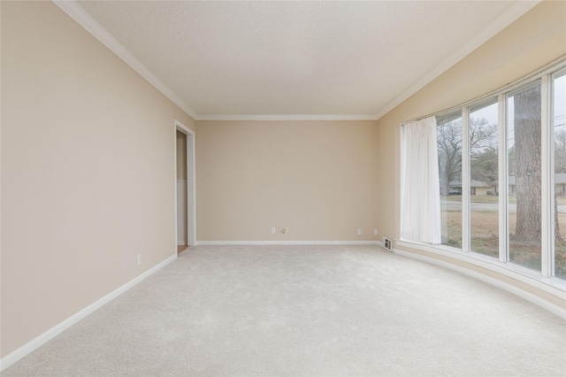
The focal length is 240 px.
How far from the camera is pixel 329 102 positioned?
4.30 metres

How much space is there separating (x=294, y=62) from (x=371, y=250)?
3552mm

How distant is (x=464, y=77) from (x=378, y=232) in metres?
3.21

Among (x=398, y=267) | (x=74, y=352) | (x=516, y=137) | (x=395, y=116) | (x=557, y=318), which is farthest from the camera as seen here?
(x=395, y=116)

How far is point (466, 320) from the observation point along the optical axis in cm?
210

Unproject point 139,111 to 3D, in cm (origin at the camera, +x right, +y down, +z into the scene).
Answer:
(-187, -99, 311)

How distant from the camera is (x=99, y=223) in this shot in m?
2.40

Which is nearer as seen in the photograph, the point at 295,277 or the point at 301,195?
the point at 295,277

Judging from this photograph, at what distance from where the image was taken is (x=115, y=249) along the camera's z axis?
264 centimetres

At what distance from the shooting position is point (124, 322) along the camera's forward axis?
2.10m

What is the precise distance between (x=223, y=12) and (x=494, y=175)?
3609 mm

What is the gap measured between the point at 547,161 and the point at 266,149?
4102 mm

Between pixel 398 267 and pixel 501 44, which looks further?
pixel 398 267

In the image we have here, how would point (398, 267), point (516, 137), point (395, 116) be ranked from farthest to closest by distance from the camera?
point (395, 116) > point (398, 267) > point (516, 137)

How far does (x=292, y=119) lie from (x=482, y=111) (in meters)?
3.15

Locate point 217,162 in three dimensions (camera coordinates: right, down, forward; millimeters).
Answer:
(-1393, -559, 5121)

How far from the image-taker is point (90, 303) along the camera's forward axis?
2275mm

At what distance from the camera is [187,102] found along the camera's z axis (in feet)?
14.1

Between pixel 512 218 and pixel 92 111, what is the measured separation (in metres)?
4.71

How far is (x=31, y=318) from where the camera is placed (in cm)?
171

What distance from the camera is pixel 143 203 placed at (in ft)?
10.5

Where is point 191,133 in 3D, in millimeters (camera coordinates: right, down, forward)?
(-1873, -1131, 4891)

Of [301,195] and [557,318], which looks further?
[301,195]
